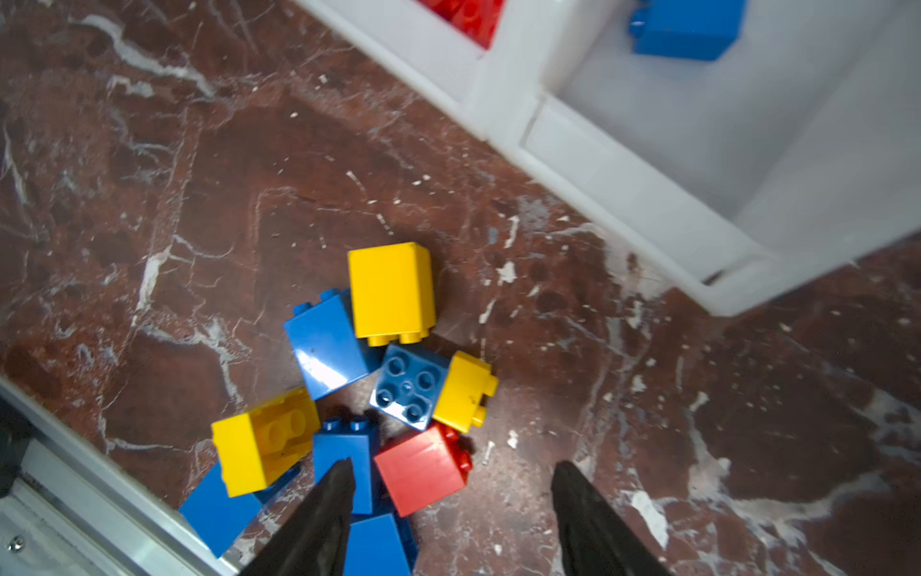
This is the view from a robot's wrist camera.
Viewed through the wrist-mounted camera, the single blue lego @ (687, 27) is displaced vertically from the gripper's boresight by 12 centimetres up.
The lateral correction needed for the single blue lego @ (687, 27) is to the right.
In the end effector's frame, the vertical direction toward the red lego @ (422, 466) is down.
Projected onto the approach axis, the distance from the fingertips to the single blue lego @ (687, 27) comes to 11 centimetres.
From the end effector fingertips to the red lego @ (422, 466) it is 8 centimetres.
